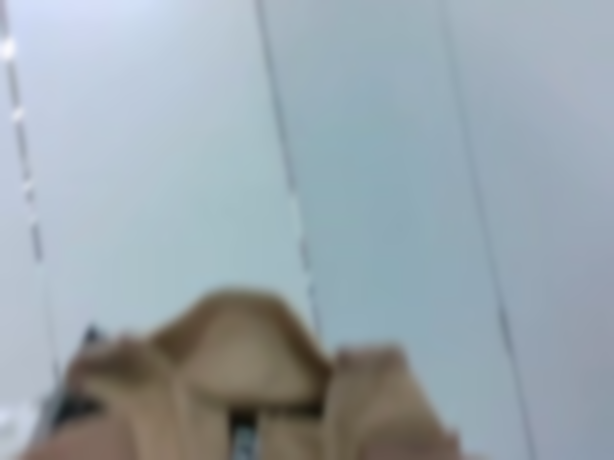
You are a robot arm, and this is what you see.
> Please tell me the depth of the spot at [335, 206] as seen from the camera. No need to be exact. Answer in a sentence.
The camera is 91 centimetres from the spot at [335, 206].
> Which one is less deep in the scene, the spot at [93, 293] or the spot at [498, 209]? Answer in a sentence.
The spot at [498, 209] is the nearer one.
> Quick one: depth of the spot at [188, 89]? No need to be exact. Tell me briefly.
About 95 centimetres.
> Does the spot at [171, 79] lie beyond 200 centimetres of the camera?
No
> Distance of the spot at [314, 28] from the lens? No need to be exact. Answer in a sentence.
It's about 89 centimetres away.
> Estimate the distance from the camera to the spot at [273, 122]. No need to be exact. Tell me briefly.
About 102 centimetres from the camera.
